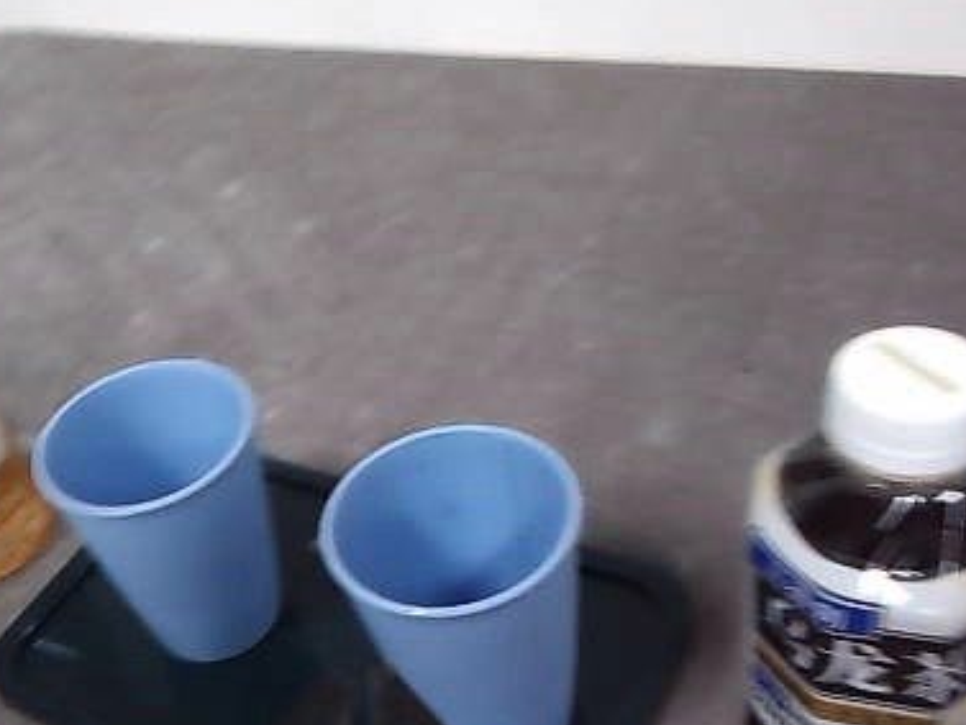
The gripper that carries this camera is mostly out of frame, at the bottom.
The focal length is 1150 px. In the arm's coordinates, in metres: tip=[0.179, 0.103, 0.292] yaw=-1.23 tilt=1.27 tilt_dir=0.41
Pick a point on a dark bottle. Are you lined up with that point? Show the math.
Dark bottle: at (875, 641)
Where the gripper would land if it went straight down: below the picture
Error right in the picture ≈ 0.090 m
Error up in the picture ≈ 0.094 m
Picture right, in the arm's axes = (cos(yaw), sin(yaw)) = (cos(-1.23), sin(-1.23)) = (0.334, -0.942)
Picture up, in the arm's axes = (-sin(yaw), cos(yaw)) = (0.942, 0.334)
Move = error right · picture right + error up · picture up = 0.090 · (0.334, -0.942) + 0.094 · (0.942, 0.334) = (0.119, -0.053) m
New position = tip + move = (0.179, 0.103) + (0.119, -0.053) = (0.298, 0.050) m
Distance to move = √(0.119² + (-0.053)²) = 0.130 m
Lined up (within 0.02 m)? 0.130 ≥ 0.02, so no
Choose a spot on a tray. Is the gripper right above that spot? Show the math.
Tray: at (131, 685)
Where the gripper would land if it went straight down: below the picture
Error right in the picture ≈ -0.151 m
Error up in the picture ≈ 0.226 m
Picture right, in the arm's axes = (cos(yaw), sin(yaw)) = (cos(-1.23), sin(-1.23)) = (0.334, -0.942)
Picture up, in the arm's axes = (-sin(yaw), cos(yaw)) = (0.942, 0.334)
Move = error right · picture right + error up · picture up = -0.151 · (0.334, -0.942) + 0.226 · (0.942, 0.334) = (0.162, 0.218) m
New position = tip + move = (0.179, 0.103) + (0.162, 0.218) = (0.341, 0.321) m
Distance to move = √(0.162² + 0.218²) = 0.272 m
Lined up (within 0.02 m)? 0.272 ≥ 0.02, so no
